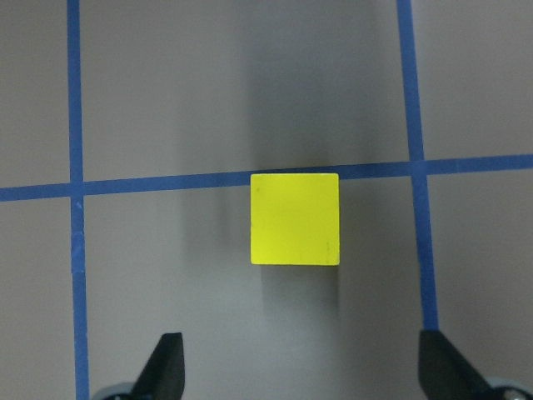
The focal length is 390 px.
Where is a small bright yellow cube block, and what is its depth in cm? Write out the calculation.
Pixel: (295, 206)
Endpoints: (295, 173), (295, 264)
Apparent size = 264 - 173 = 91 px
Physical size: about 5.1 cm
Distance from the camera = focal length * physical size / apparent size = 390 * 5.1 / 91 = 21.9 cm
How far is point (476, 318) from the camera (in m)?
0.25
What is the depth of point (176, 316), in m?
0.27
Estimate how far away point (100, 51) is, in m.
0.28
